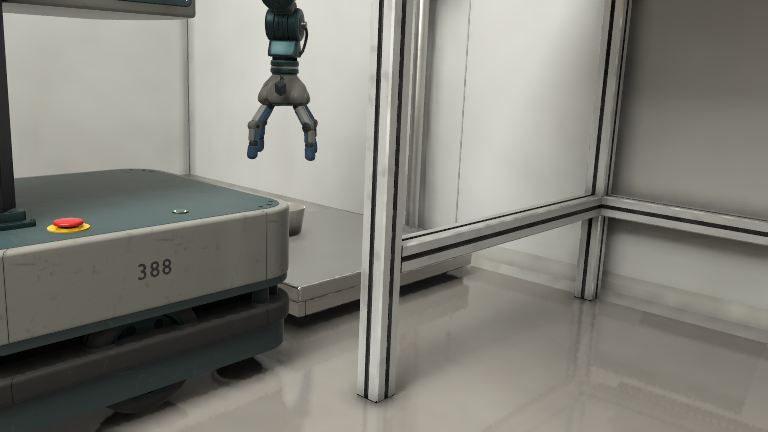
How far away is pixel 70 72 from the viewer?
2.136m

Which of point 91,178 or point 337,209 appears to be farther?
point 337,209

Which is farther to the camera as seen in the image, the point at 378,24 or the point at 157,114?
the point at 157,114

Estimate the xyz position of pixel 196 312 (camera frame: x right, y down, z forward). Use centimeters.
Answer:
(-26.1, 13.4, 99.7)

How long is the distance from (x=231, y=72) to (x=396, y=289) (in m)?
1.498

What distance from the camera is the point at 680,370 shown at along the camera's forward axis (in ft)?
3.750

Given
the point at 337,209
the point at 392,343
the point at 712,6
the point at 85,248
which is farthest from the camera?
the point at 337,209

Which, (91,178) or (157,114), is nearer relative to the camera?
(91,178)

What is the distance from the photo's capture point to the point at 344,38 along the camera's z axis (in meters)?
1.924

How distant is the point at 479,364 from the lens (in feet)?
3.717

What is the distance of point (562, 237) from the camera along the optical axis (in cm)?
156.5

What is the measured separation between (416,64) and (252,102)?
0.720 m

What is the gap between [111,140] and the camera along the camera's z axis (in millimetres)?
2269

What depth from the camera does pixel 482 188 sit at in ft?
5.542

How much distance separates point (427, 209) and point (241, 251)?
884 millimetres

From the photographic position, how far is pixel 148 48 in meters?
2.309

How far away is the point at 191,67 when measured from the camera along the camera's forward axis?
2.415m

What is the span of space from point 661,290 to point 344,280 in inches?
25.18

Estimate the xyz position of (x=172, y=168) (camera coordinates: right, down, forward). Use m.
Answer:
(-0.724, -0.163, 2.450)

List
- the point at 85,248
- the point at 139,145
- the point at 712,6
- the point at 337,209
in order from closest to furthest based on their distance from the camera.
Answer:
the point at 85,248 → the point at 712,6 → the point at 337,209 → the point at 139,145

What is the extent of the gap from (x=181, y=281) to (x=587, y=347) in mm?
693

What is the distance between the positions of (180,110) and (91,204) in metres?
1.505

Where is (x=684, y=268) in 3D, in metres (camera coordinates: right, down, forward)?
(0.587, 0.102, 1.396)
